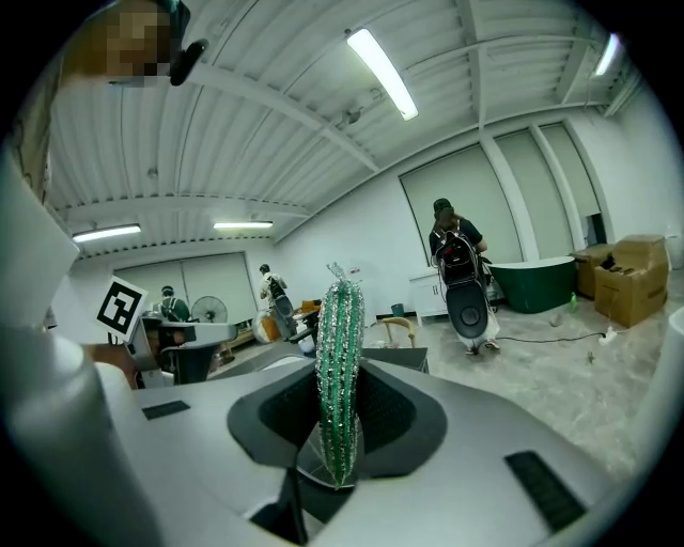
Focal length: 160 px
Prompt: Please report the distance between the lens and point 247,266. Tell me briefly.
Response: About 430 cm from the camera.

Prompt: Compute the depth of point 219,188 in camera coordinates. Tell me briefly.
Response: About 199 cm from the camera.

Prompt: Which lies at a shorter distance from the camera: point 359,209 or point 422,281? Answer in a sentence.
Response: Point 422,281 is nearer.

